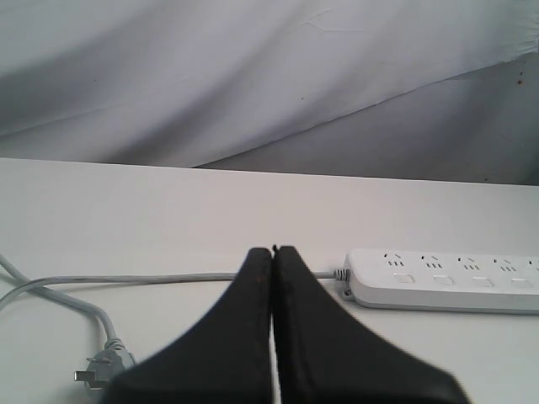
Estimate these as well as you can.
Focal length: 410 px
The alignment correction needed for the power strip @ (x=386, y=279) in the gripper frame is 12 centimetres right and 16 centimetres down.
